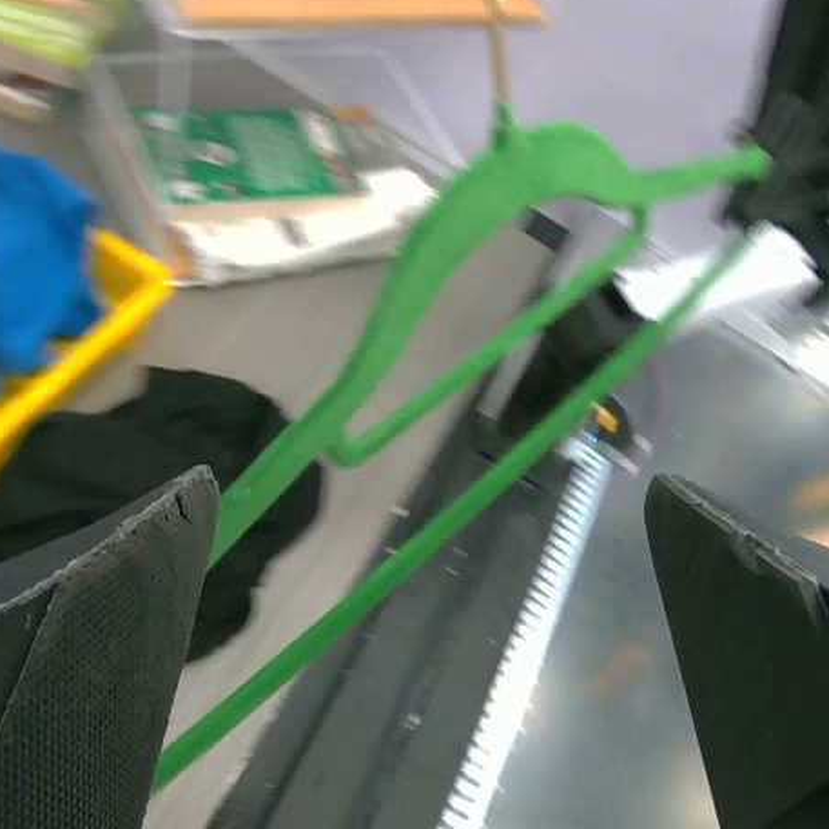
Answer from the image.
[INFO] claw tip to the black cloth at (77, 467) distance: 361 mm
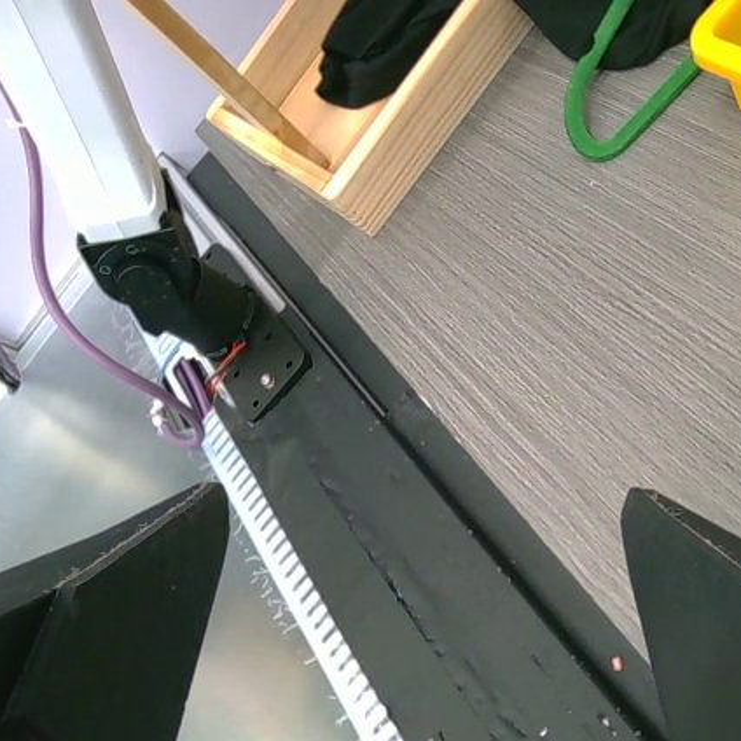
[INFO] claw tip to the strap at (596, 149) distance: 356 mm
